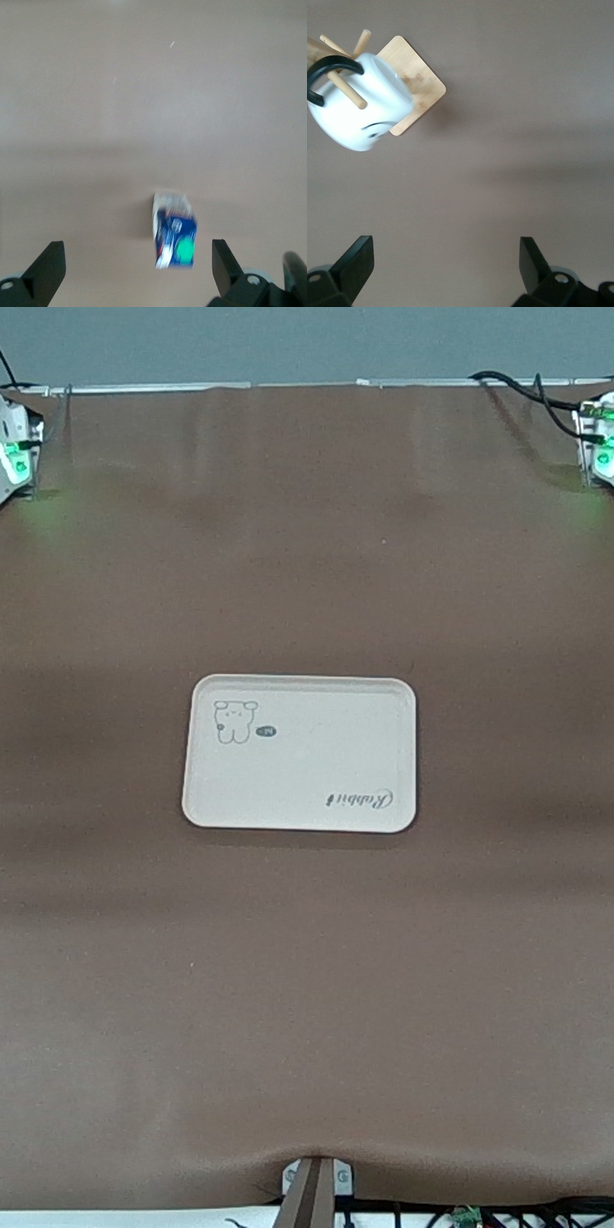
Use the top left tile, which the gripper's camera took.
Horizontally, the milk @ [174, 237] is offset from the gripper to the right.
